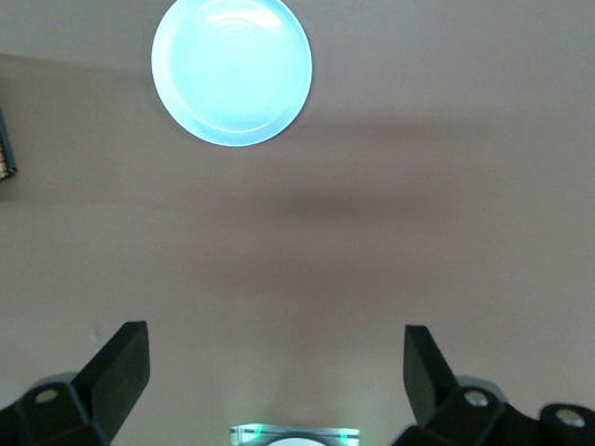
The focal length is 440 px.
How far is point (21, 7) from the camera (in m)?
0.511
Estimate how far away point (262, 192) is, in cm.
56.3
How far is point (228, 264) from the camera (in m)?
0.595
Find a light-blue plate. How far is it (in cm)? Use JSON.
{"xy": [230, 51], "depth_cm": 51.0}
